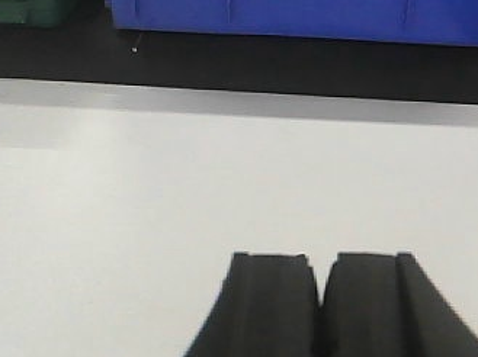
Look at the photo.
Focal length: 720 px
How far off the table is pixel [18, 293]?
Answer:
Its height is 0.0 cm.
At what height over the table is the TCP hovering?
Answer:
I'd estimate 21.4 cm.
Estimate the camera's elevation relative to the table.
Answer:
The camera is at 29.1 cm.
